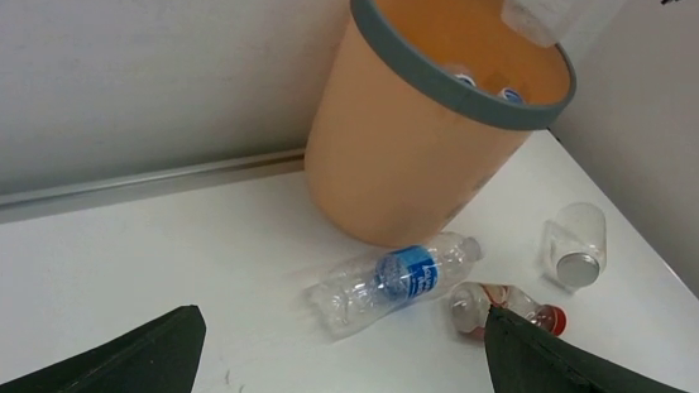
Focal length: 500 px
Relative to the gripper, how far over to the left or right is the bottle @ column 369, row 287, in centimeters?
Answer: 1.9 cm to the right, more or less.
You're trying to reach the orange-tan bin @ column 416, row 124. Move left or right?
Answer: For the orange-tan bin @ column 416, row 124, it's right.
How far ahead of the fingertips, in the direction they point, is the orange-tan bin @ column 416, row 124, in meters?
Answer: 0.296 m more.
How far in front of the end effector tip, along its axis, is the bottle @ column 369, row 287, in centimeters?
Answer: The bottle @ column 369, row 287: 25.6 cm.
